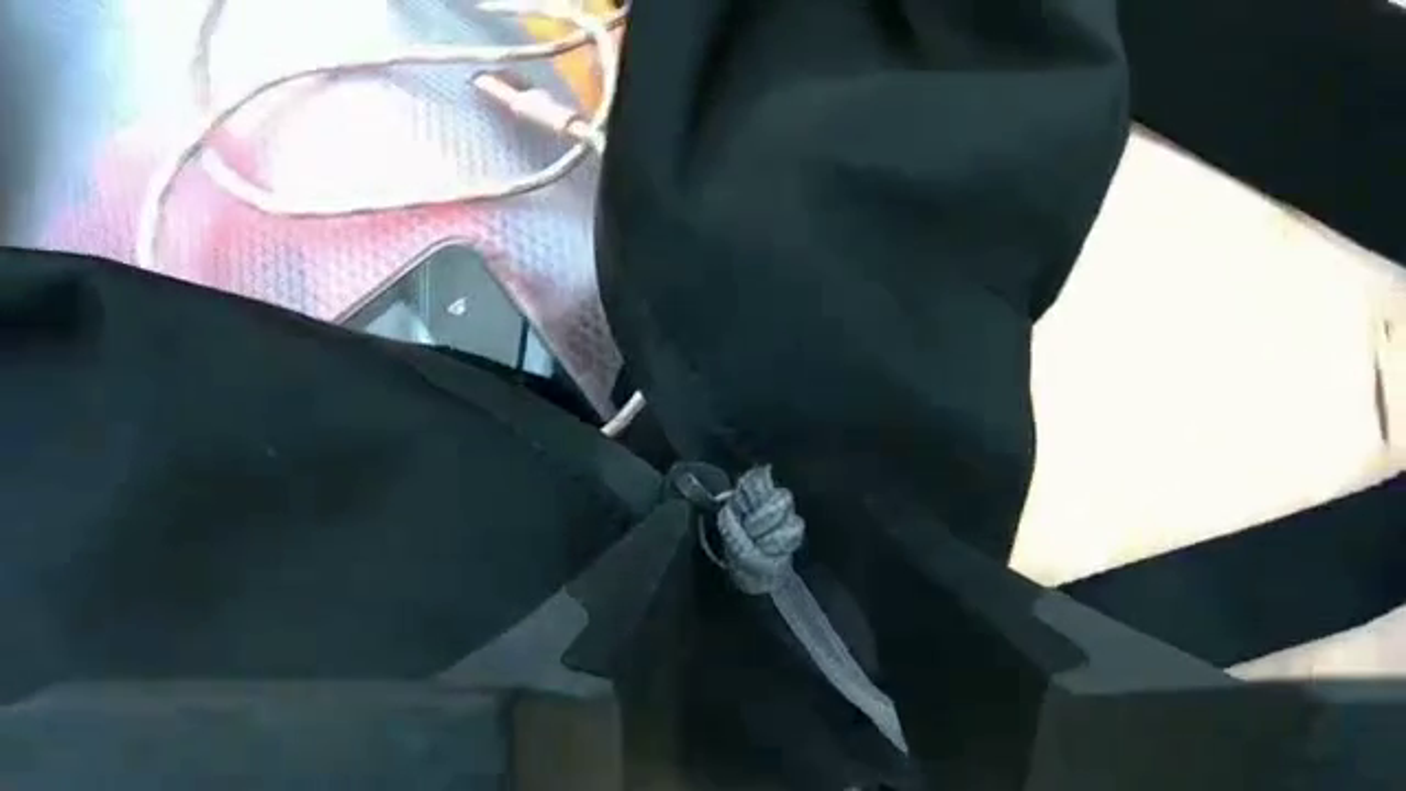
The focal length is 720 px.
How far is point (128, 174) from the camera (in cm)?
19.0
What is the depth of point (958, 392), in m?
0.122
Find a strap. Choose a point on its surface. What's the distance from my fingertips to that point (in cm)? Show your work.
Where the fingertips would meet: pixel (774, 521), depth: about 10.9 cm
Strap: pixel (1266, 589), depth: about 15.6 cm
Forward = object depth - fingertip depth = 15.6 - 10.9 = 4.7 cm
Right of the fingertips: about 11.3 cm
Down from the fingertips: about 2.3 cm
Distance = sqrt(forward^2 + right^2 + down^2) = sqrt(4.7^2 + 11.3^2 + 2.3^2) = 12.5 cm
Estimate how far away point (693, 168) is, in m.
0.127
